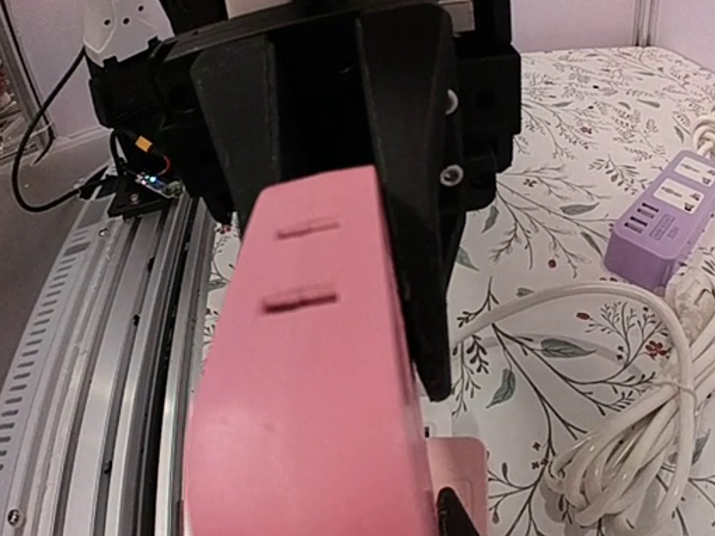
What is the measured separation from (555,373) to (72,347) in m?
0.33

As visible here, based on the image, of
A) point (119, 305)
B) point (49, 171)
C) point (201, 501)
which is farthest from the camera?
point (49, 171)

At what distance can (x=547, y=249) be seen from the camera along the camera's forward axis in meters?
0.32

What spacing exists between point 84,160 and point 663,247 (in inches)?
25.87

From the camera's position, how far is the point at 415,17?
0.302ft

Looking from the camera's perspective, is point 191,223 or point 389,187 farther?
point 191,223

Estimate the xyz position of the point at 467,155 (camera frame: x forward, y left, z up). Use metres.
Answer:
(0.133, -0.032, 0.033)

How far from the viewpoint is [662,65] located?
57.3 centimetres

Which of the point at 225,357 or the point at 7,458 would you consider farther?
the point at 7,458

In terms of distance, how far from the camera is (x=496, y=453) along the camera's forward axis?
21.4 cm

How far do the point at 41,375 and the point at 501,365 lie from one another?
31.4 cm

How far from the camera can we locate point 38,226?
0.46 m

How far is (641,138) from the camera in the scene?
1.366 ft

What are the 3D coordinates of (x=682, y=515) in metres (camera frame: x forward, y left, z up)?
(0.166, -0.149, -0.117)

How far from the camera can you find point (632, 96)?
19.39 inches

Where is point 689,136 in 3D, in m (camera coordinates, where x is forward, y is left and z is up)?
(0.410, -0.351, 0.140)

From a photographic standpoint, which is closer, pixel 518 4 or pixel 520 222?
pixel 520 222

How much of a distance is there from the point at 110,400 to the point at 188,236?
0.17m

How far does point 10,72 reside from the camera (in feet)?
1.83

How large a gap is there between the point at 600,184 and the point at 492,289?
0.16 m

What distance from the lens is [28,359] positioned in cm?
30.4

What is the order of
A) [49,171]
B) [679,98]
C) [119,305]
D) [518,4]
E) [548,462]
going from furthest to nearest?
1. [518,4]
2. [49,171]
3. [679,98]
4. [119,305]
5. [548,462]

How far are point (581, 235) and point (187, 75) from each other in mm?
299
